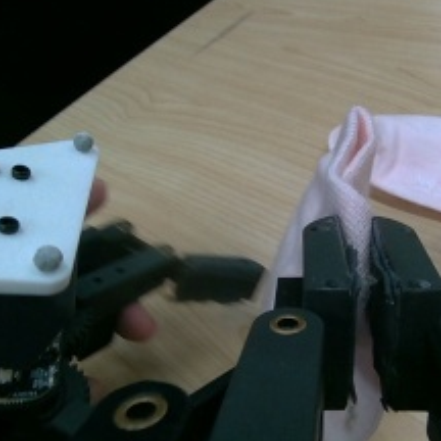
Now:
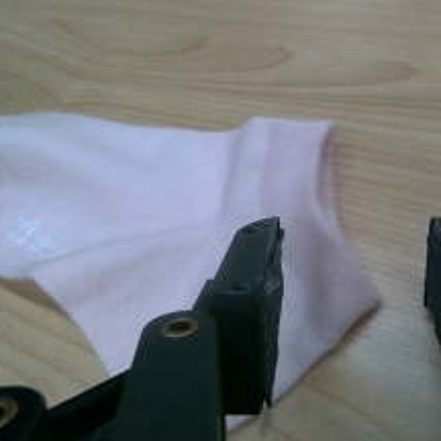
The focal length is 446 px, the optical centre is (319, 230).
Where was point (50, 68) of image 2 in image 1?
[406, 97]
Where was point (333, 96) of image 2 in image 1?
out of view
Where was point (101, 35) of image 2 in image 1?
[440, 81]
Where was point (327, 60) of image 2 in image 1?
out of view
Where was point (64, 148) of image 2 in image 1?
out of view
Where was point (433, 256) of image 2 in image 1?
on the gripper
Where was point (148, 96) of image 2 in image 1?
out of view
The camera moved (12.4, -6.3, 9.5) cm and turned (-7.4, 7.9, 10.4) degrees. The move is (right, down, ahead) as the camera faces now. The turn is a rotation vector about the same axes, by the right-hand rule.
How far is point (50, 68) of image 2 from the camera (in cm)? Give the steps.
In image 1: (406, 97)
Lens distortion: small
Without the rotation = (406, 97) rotated by (7.4, -7.9, -10.4) degrees = (315, 25)
Disparity in x = 315 - 50 = 265 px
Pixels from centre = 315 - 319 = -4 px
Depth = (focal length * move right - pixels from centre * move ahead) / disparity = (446 * 12.4 - (-4) * 9.5) / 265 = (5530.4 - (-38)) / 265 = 5568.4 / 265 = 21.0 cm
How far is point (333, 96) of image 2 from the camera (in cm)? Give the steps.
In image 1: out of view, so can't triangulate
Depth ≈ 15.7 cm
